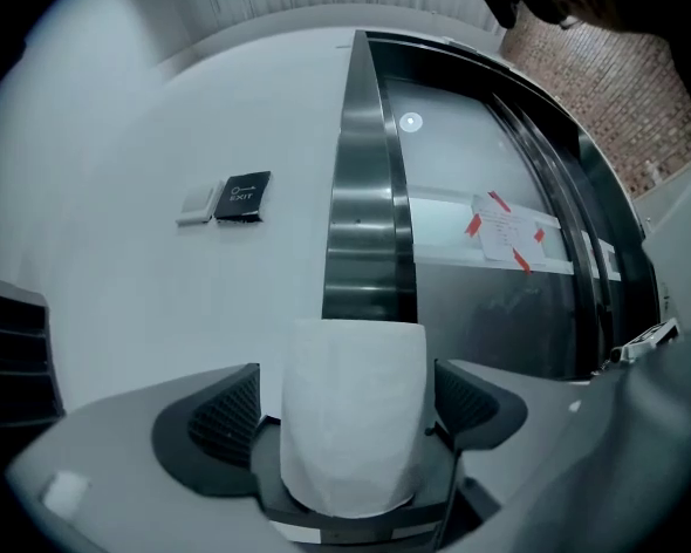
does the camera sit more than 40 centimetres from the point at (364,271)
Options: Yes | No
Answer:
No
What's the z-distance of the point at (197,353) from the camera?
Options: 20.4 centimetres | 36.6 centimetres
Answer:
20.4 centimetres
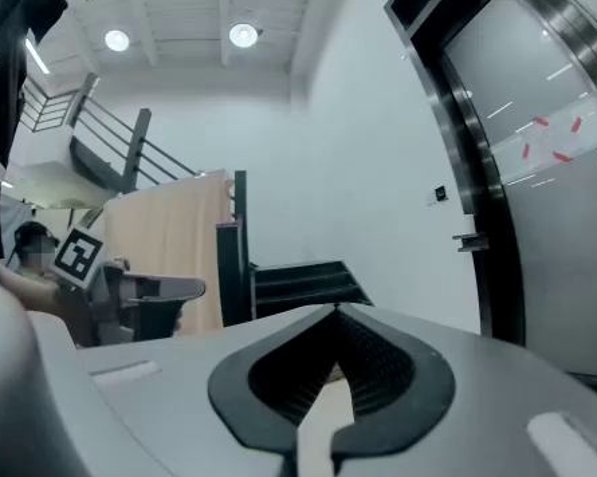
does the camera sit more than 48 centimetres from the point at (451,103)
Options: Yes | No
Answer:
Yes
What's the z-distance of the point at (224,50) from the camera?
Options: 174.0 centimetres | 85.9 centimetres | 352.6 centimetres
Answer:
352.6 centimetres
